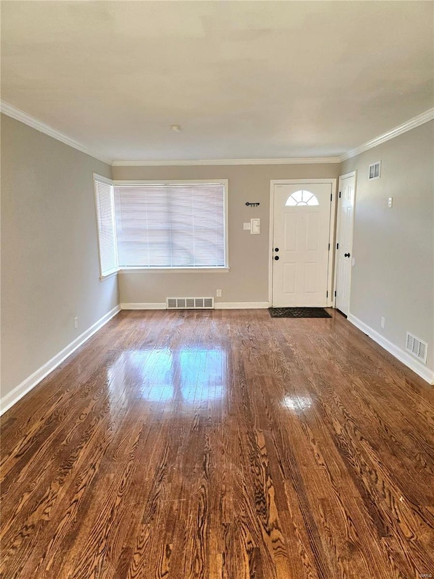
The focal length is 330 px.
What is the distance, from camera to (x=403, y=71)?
218cm

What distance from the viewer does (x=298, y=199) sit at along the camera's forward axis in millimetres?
5512

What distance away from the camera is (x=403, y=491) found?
1871 mm

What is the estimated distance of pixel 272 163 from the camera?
5387 millimetres

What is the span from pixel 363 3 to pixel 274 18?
400 mm

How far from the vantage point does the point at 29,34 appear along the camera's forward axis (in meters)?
1.71

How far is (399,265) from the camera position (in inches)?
143

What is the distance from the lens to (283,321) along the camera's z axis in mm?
5047

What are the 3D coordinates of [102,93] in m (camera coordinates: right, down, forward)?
(-0.87, -1.49, 2.49)

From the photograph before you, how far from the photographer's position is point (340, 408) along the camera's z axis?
270cm

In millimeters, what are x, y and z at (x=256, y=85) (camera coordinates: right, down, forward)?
(287, -1470, 2371)

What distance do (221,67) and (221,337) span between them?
310cm

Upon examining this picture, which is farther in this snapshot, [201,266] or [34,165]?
[201,266]

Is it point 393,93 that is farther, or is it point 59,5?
point 393,93

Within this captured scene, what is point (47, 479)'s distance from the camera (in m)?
1.99

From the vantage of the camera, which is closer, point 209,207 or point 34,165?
point 34,165

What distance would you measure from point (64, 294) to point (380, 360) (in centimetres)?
362

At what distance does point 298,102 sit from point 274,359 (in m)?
2.52

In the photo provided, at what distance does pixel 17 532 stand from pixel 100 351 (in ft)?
7.99

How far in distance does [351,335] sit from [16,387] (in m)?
3.87

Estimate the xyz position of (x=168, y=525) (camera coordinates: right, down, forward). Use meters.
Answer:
(-0.25, 1.21, 1.69)

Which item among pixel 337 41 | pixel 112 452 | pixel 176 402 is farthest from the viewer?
pixel 176 402

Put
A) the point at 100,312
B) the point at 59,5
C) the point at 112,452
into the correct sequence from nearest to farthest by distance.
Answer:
the point at 59,5 → the point at 112,452 → the point at 100,312
